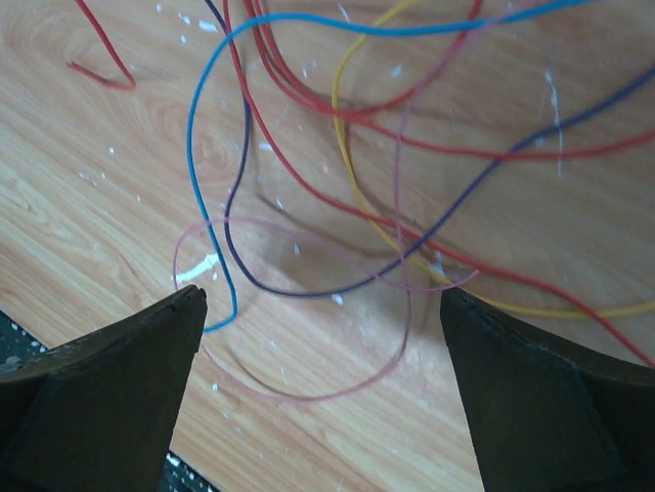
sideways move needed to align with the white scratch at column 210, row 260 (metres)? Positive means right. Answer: -0.048
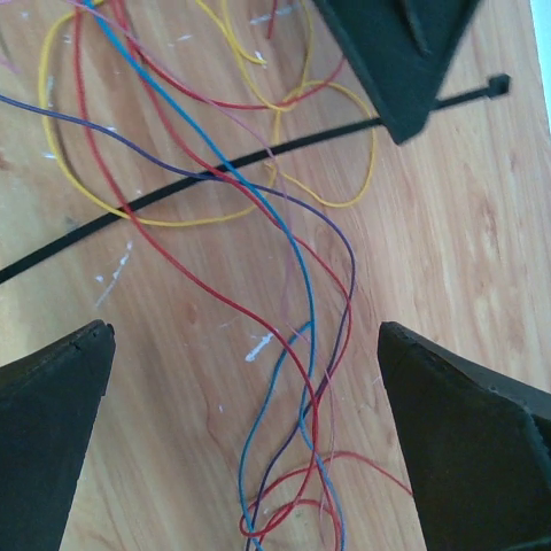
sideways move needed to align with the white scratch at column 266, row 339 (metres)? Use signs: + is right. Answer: 0.017
